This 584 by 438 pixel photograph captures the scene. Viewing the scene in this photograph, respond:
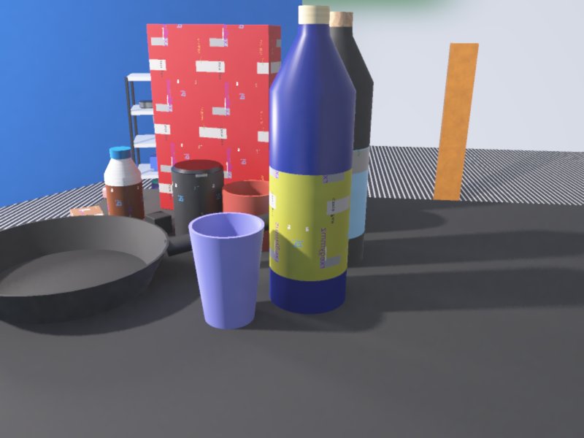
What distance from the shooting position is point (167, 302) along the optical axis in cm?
57.7

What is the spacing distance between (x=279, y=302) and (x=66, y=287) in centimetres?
25.2

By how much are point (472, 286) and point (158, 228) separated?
40.4 cm

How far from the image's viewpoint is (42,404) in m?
0.42

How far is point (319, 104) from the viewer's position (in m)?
0.48

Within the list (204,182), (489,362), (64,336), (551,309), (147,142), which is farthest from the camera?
(147,142)

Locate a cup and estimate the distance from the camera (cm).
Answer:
[228, 266], 49.4 cm

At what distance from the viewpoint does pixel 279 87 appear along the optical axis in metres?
0.49

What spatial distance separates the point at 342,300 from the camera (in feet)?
1.90

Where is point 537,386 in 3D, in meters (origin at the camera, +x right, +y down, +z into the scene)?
(0.213, 0.145, 0.445)

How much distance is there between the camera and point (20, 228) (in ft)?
2.21

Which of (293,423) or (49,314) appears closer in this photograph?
(293,423)

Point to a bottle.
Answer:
[124,185]

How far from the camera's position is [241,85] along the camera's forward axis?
772 mm

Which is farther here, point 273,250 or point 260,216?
point 260,216

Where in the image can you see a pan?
[79,265]

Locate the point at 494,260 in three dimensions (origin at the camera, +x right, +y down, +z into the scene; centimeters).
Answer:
(27.6, 5.6, 69.9)

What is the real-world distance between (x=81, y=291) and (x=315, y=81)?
0.31 m

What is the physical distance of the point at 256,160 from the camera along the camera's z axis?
0.80 m

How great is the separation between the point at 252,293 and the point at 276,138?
0.16 m
